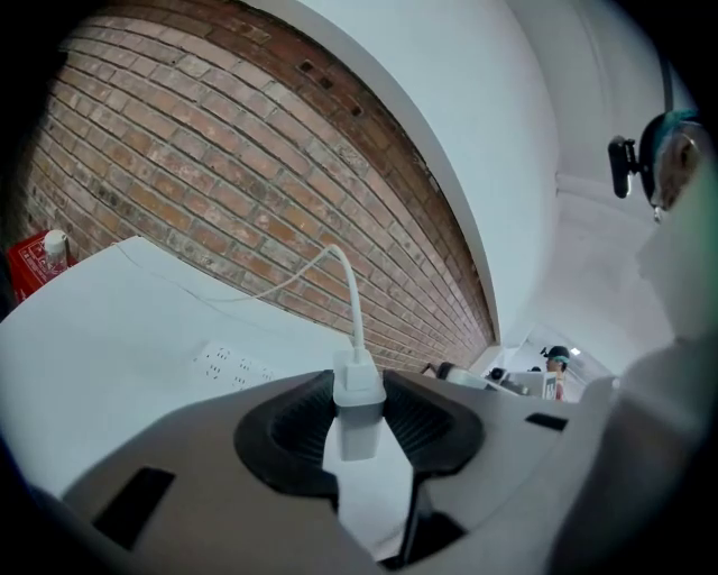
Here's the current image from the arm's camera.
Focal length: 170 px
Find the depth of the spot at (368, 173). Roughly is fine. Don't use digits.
forty-six centimetres

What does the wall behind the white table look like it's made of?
It appears to be made of reddish-brown bricks.

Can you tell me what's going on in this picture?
A gripper is holding a white plug-like adapter with a white cord attached, above a white surface with a white power strip on it, in a room with a brick wall.

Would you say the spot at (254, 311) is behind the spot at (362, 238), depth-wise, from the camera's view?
no

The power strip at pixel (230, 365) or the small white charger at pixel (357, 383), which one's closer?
the small white charger

